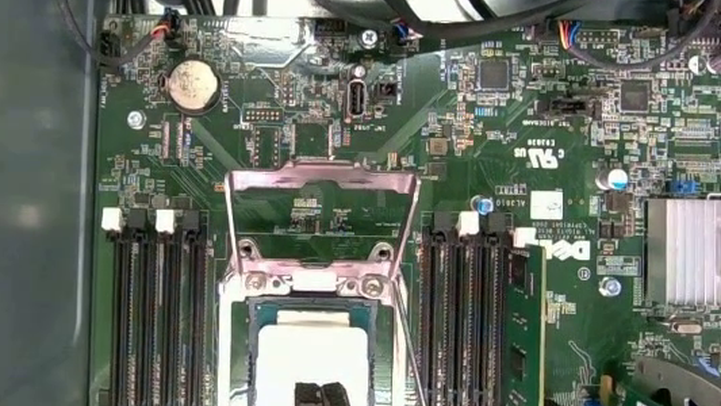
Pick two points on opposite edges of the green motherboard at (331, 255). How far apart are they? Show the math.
Real size ≈ 23.0 cm
Edges: (95, 252), (678, 260)
Size in pixels = √((678 - 95)² + (260 - 252)²) = 583 px
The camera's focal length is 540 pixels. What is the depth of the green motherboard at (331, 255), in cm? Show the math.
Distance = focal length × real size / size in pixels = 540 × 23.0 / 583 = 21.3 cm
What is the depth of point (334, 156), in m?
0.220
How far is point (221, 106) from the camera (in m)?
0.220
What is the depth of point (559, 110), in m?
0.211
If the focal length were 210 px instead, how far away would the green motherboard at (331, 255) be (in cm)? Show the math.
Distance = focal length × real size / size in pixels = 210 × 23.0 / 583 = 8.3 cm
